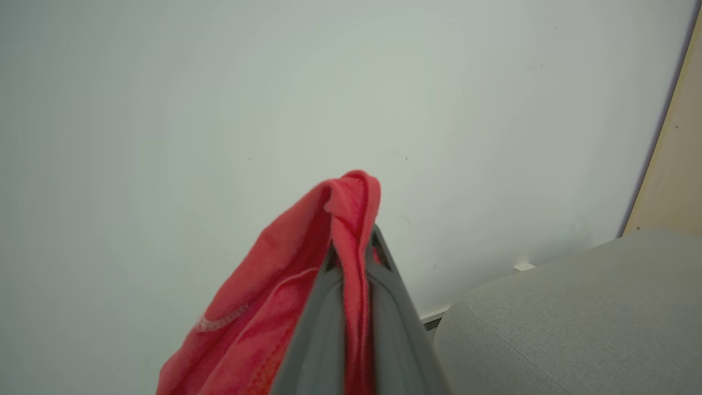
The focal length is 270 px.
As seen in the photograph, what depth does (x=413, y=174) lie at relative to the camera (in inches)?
27.21

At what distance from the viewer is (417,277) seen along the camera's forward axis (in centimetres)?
82.3

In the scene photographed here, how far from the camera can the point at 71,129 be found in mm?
396

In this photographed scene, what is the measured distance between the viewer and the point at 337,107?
557 millimetres

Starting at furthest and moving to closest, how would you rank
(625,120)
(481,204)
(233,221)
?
(625,120) → (481,204) → (233,221)

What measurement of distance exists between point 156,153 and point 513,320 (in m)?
0.725

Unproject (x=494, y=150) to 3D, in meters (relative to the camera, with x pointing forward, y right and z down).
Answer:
(0.780, 0.420, -0.173)

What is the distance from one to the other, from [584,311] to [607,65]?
89.7 cm

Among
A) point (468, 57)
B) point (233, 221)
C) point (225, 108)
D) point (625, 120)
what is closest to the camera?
point (225, 108)

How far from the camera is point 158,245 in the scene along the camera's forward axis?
0.502m

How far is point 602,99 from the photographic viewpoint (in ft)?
3.018

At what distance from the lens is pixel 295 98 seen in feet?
1.702

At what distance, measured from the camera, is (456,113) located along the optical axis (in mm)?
683

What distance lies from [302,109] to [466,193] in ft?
1.754

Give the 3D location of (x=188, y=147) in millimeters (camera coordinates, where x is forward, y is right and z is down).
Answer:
(472, -291, -110)

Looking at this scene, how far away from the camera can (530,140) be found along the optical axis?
32.68 inches

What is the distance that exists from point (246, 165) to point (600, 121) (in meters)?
1.241

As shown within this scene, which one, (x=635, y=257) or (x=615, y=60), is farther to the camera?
(x=615, y=60)

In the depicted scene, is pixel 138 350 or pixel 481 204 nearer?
pixel 138 350

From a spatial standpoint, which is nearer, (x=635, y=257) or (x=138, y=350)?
(x=138, y=350)

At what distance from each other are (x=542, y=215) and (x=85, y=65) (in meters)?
1.302

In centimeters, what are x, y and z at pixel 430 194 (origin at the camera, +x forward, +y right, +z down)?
(73.5, 21.8, -4.1)

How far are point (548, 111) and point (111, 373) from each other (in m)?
1.335
